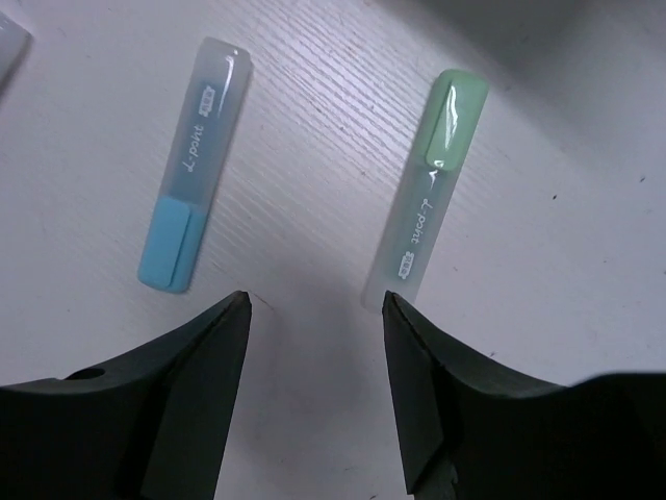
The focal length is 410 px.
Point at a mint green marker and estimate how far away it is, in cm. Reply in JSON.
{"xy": [459, 93], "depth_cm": 18.4}
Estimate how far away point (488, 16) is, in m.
0.187
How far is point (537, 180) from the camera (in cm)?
19.9
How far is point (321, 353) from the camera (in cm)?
21.2
